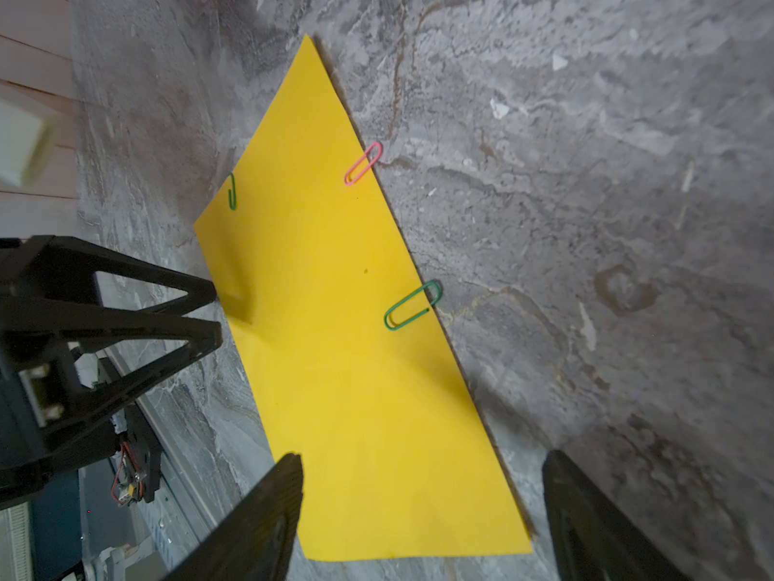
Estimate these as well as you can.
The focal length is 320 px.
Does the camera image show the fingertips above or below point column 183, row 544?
Above

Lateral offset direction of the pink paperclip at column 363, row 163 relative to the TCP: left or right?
Left

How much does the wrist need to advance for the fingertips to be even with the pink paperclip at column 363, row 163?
8.4 centimeters

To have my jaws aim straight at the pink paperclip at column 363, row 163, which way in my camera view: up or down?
Up

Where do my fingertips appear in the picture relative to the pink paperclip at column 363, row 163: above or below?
Below

